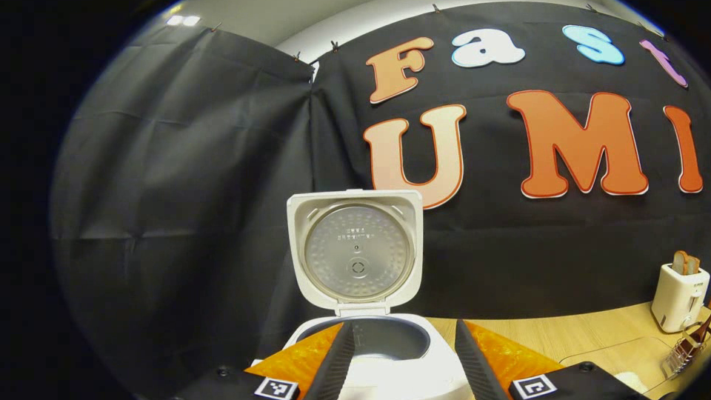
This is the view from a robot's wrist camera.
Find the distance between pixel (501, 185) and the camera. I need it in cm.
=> About 47.7 cm from the camera.
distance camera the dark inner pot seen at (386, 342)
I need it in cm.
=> That's 37.7 cm.
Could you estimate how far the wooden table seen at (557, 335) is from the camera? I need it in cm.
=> Its depth is about 33.0 cm.
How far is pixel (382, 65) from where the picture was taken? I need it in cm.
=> Looks like 79.2 cm.
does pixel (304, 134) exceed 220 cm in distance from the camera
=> no
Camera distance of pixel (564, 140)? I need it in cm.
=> 37.1 cm or so.
